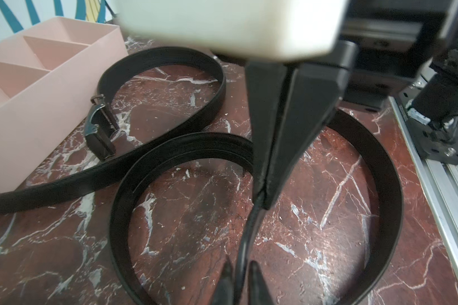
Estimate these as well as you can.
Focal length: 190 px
(1) Quick one: tapping the strap located at <41, 195> to move it farther from the belt located at <193, 146>. left or right side, as seen in the image?
Solution: right
(2) Suppose the robot spins its wrist half a turn around the camera's viewing axis. Would the belt located at <193, 146> then appear left or right of the strap located at <41, 195>?
Solution: left
